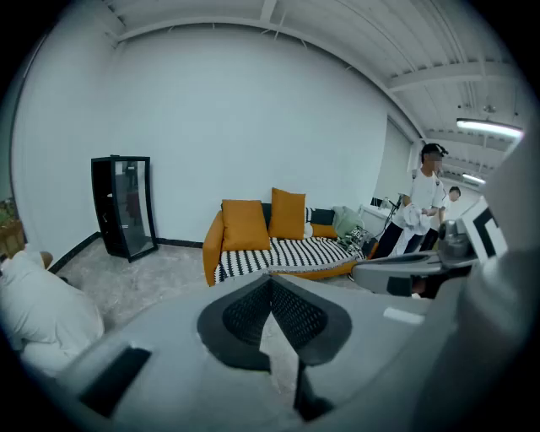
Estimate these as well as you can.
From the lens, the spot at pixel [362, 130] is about 1.3 m away.
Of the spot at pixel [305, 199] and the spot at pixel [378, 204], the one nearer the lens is the spot at pixel [305, 199].
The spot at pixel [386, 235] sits 1.1 m from the camera.
